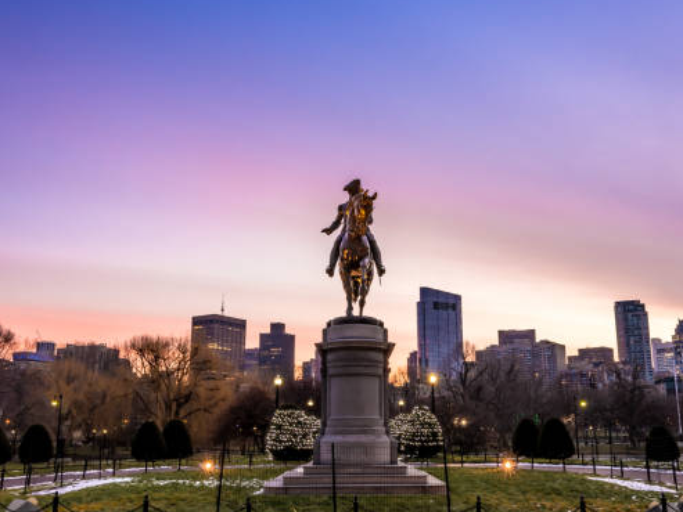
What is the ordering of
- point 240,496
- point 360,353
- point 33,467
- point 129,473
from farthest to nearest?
point 33,467 → point 129,473 → point 360,353 → point 240,496

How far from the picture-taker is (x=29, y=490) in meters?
26.2

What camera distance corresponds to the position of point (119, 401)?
218ft

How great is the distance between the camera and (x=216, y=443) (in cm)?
6988

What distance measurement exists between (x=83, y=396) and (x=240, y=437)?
59.6 ft

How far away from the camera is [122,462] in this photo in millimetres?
45908

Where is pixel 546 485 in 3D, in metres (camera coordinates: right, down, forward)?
(8.21, 9.19, 24.39)

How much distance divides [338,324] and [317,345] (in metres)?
1.39

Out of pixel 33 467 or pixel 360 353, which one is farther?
pixel 33 467

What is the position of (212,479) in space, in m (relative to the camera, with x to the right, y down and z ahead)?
(-5.72, 9.96, 27.43)

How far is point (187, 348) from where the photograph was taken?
206 feet

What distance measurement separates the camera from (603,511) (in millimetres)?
18981

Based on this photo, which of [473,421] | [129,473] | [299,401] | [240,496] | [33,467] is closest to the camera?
[240,496]

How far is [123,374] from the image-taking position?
7005 centimetres

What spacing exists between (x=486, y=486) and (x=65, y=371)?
58588 mm

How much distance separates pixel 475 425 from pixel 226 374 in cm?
2670

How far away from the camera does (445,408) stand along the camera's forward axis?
6072 centimetres

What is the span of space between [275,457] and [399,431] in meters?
8.23

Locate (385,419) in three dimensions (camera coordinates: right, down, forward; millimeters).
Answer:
(1804, 6667, 24889)

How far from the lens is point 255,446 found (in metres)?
71.2

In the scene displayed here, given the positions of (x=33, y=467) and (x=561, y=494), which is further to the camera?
(x=33, y=467)

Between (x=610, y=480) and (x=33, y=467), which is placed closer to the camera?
(x=610, y=480)

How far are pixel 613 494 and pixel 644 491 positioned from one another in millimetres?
1790
